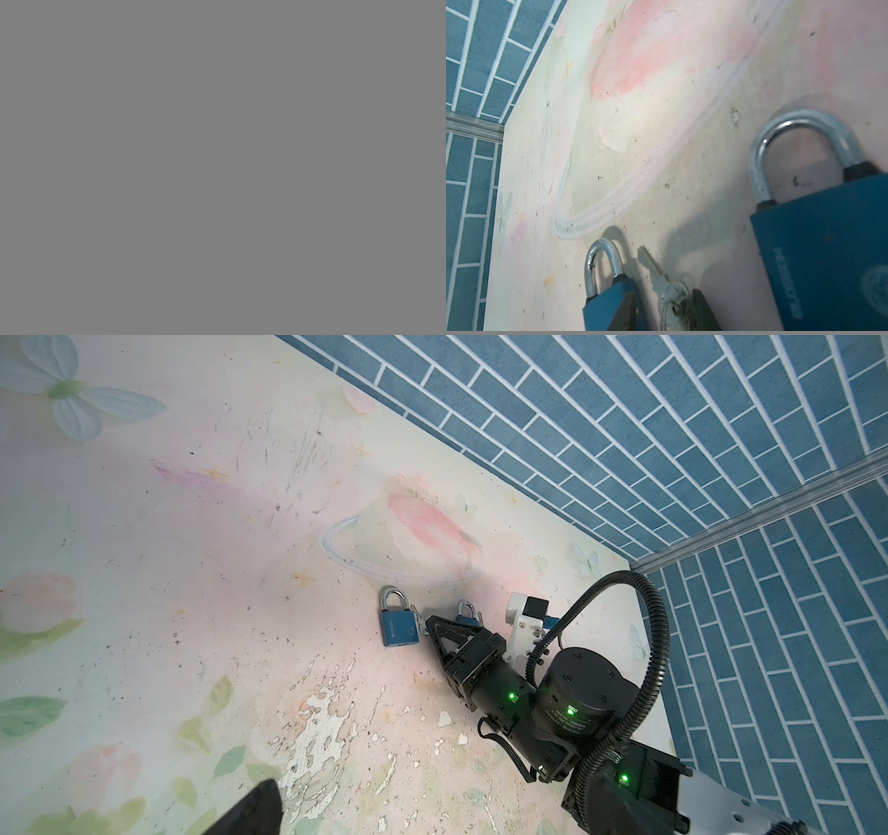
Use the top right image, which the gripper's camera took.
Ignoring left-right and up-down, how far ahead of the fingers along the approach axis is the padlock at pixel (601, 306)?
0.5 inches
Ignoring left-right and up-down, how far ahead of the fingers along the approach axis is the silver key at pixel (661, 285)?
0.6 inches
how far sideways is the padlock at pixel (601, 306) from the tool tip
left 1.1 inches
